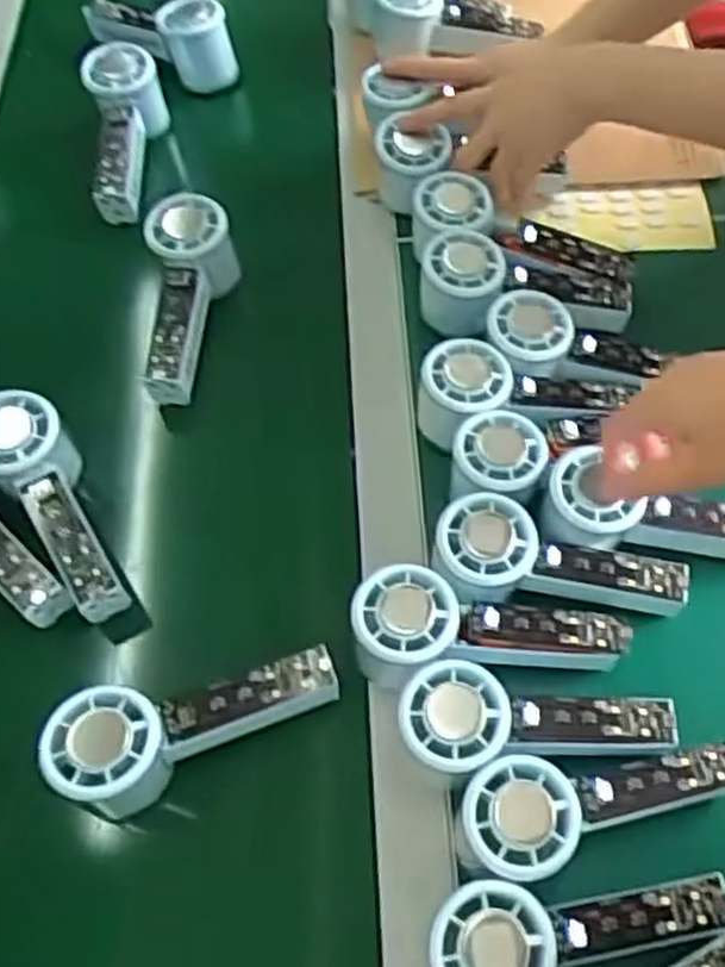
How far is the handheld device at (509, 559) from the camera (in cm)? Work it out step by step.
Edge pixels: (432, 550), (688, 567)
Physical span ≈ 15.0 cm
Apparent span = √((688 − 432)² + (567 − 550)²) = 257 px
Focal length ≈ 870 px
Distance from the camera = focal length × physical span ÷ apparent span = 870 × 15.0 ÷ 257 = 50.8 cm
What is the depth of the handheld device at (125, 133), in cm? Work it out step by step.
Edge pixels: (118, 40), (136, 223)
Physical span ≈ 15.0 cm
Apparent span = √((136 − 118)² + (223 − 40)²) = 184 px
Distance from the camera = focal length × physical span ÷ apparent span = 870 × 15.0 ÷ 184 = 70.9 cm
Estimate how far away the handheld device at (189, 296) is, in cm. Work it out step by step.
Edge pixels: (189, 192), (189, 404)
Physical span ≈ 15.1 cm
Apparent span = 404 − 192 = 212 px
Distance from the camera = focal length × physical span ÷ apparent span = 870 × 15.1 ÷ 212 = 62.0 cm
